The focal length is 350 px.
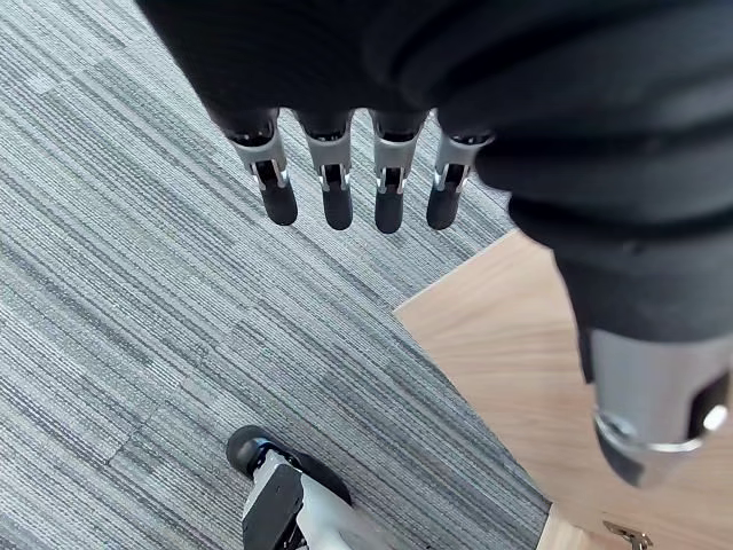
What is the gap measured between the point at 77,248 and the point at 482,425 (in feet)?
2.244

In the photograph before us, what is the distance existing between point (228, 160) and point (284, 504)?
535mm

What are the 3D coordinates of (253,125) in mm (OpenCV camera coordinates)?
(-35, -45, 98)

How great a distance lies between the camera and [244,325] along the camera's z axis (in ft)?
1.750

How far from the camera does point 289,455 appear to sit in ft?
1.556

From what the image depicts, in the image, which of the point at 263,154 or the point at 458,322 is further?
the point at 458,322

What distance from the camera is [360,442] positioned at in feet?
1.749

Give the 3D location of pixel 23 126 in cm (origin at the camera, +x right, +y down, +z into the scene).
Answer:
(-53.8, -24.1, 52.3)

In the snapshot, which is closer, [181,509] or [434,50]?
[434,50]

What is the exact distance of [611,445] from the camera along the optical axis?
90 millimetres

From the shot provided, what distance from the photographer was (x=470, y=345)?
44.0 cm

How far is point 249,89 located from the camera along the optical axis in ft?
0.203

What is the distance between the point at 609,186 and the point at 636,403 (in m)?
0.037

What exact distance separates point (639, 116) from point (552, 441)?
1.612 feet

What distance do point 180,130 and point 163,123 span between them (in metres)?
0.028

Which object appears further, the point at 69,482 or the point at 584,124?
the point at 69,482

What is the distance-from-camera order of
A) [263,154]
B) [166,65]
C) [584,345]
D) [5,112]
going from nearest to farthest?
[584,345] → [263,154] → [5,112] → [166,65]

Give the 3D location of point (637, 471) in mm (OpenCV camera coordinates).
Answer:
(81, 58, 109)

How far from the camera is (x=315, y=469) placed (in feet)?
1.626

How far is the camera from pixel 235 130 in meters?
0.099

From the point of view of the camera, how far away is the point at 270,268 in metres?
0.572

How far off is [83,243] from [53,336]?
0.134 m

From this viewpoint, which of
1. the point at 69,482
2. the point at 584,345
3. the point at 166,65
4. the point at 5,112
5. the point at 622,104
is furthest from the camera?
the point at 166,65
